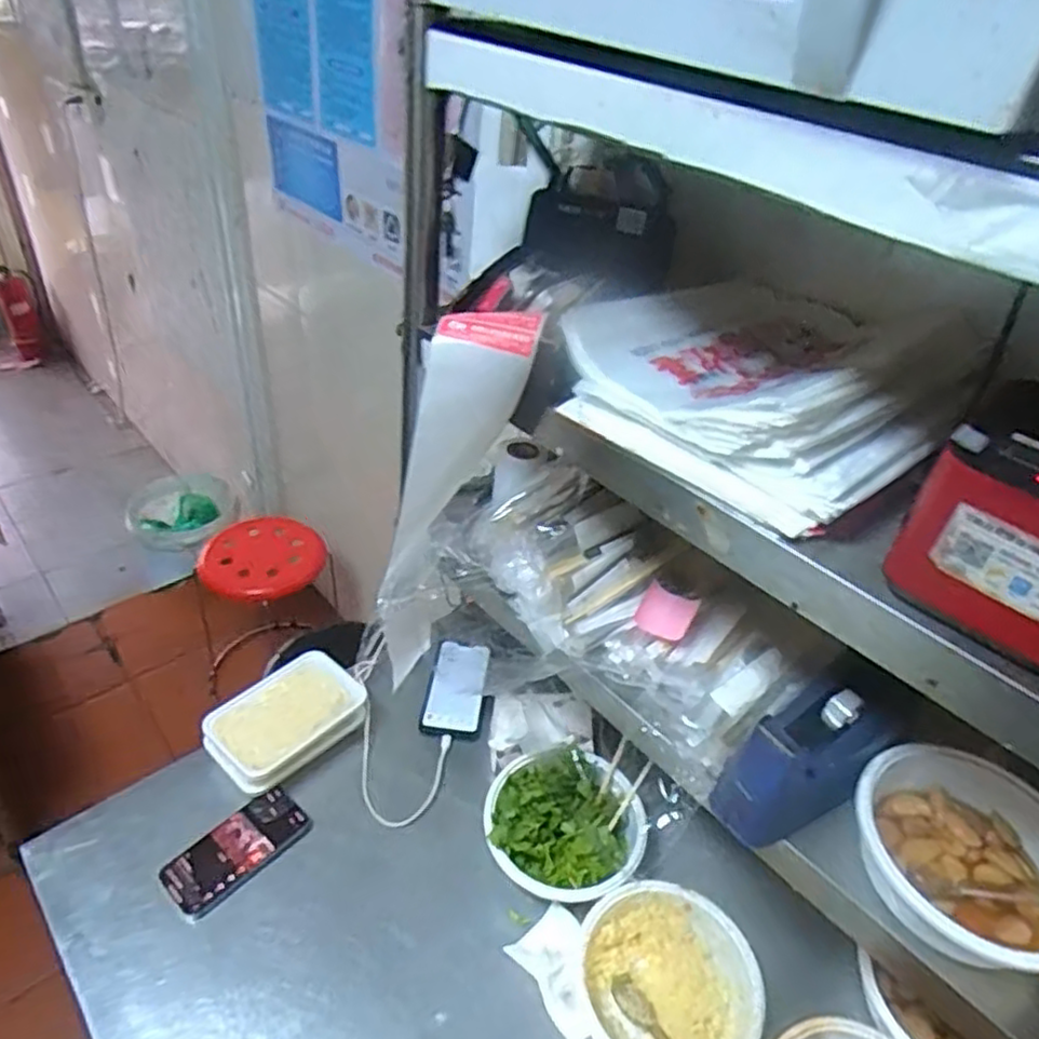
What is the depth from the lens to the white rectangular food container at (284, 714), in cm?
90.1
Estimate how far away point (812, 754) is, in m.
0.564
